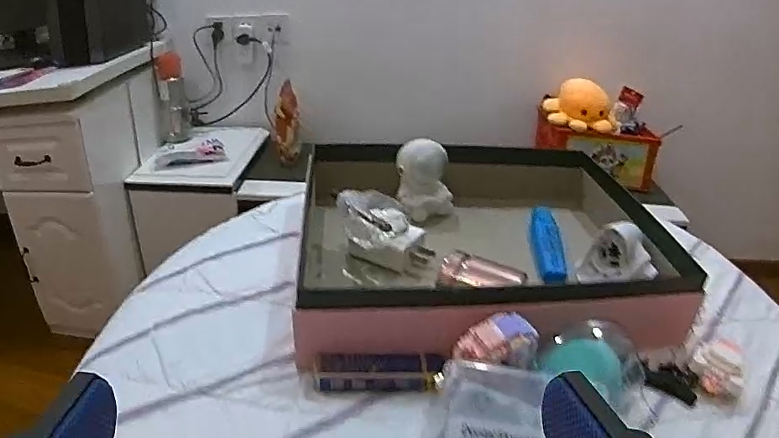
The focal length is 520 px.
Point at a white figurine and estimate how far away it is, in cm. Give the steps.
Location: (423, 179)
Edge pixels: (417, 138), (428, 223)
Size in pixels = √((428 − 417)² + (223 − 138)²) = 86 px
Actual size ≈ 7.7 cm
Distance = focal length × actual size ÷ size in pixels = 520 × 7.7 ÷ 86 = 46.6 cm
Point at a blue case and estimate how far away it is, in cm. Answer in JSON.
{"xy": [547, 243], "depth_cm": 40.1}
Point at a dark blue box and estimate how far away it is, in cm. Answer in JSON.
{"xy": [375, 372], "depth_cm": 29.1}
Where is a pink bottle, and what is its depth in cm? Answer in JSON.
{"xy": [480, 268], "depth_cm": 31.6}
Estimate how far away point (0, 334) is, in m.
1.364
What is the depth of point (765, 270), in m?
1.516
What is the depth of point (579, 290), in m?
0.285
